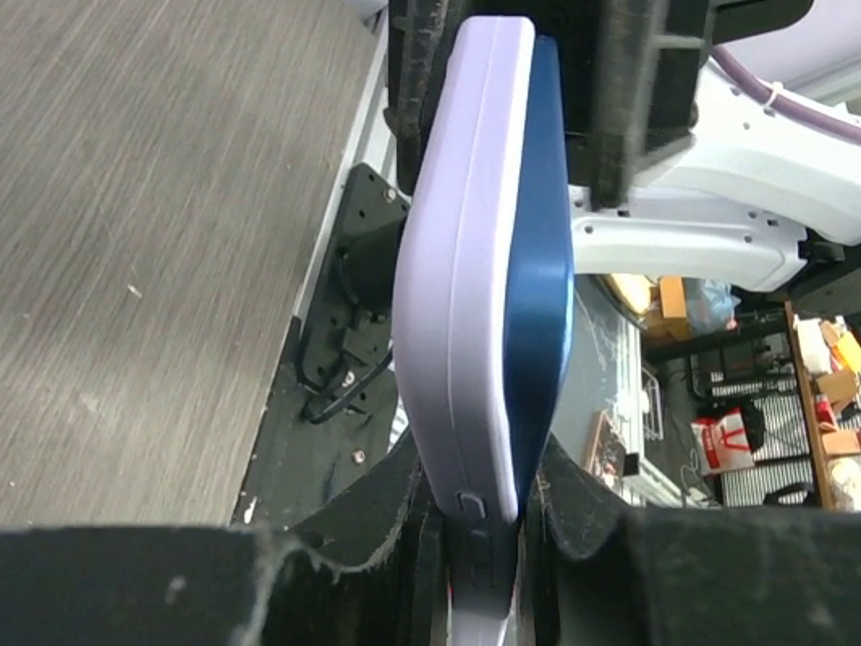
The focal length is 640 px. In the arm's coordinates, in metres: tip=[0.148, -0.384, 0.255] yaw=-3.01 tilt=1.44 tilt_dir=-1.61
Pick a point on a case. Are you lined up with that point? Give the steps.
Case: pixel (460, 271)
Going straight down, the gripper lands at: (37, 530)
Offset right in the image ≈ -0.070 m, ignoring height (the point only appears right of the landing spot because of the viewpoint)
Offset up in the image ≈ -0.017 m, ignoring height (the point only appears above the landing spot because of the viewpoint)
Image right, in the arm's axes = (cos(yaw), sin(yaw)) = (cos(-3.01), sin(-3.01)) = (-0.991, -0.131)
Image up, in the arm's axes = (-sin(yaw), cos(yaw)) = (0.131, -0.991)
Move = offset right · image right + offset up · image up = -0.070 · (-0.991, -0.131) + (-0.017) · (0.131, -0.991) = (0.067, 0.026) m
Goal = tip + move = (0.148, -0.384) + (0.067, 0.026) = (0.215, -0.358) m
Length of the move = √(0.067² + 0.026²) = 0.072 m
Lined up (within 0.02 m)? 0.072 ≥ 0.02, so no
